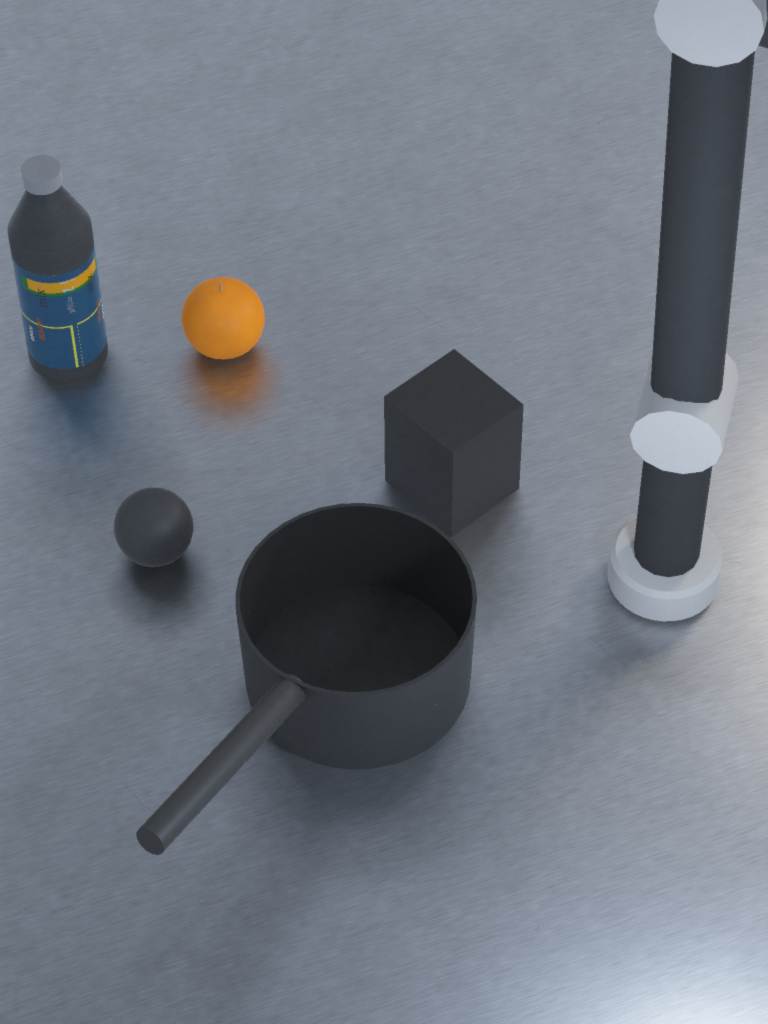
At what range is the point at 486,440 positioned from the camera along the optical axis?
191.9cm

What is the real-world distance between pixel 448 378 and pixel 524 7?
1.832 ft

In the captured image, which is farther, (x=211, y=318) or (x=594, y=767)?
(x=211, y=318)

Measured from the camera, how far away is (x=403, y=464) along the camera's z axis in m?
1.97

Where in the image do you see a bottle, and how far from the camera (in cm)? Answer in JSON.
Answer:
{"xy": [56, 276], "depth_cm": 198.3}

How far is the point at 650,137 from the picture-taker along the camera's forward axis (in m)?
2.25

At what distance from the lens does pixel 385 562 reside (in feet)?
6.28

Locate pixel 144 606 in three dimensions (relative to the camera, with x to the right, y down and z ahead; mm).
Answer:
(-179, 71, 1934)

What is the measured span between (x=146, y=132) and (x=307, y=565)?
1.748 ft

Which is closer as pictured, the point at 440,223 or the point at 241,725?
the point at 241,725

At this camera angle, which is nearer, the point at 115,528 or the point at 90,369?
the point at 115,528

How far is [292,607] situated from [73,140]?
55.1cm

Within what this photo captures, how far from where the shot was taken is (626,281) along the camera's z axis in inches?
84.31

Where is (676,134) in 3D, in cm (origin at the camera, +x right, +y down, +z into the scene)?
(17.9, -23.0, 158.1)

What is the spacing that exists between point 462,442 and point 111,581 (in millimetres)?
286

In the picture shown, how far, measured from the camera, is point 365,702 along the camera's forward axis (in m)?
1.77

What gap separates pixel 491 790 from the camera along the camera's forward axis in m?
1.83

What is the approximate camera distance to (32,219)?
76.99 inches

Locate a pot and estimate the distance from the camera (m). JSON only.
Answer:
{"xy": [345, 634], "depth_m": 1.911}
